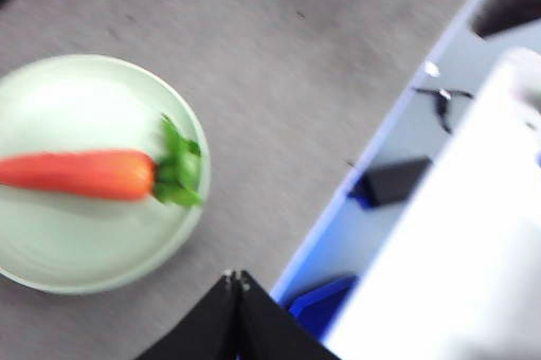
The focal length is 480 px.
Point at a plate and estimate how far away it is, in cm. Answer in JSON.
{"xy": [57, 243], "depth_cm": 38.6}
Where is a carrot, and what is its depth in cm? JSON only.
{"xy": [114, 174], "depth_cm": 37.6}
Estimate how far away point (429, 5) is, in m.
0.495
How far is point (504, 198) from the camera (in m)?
0.426
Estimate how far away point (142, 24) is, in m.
0.466
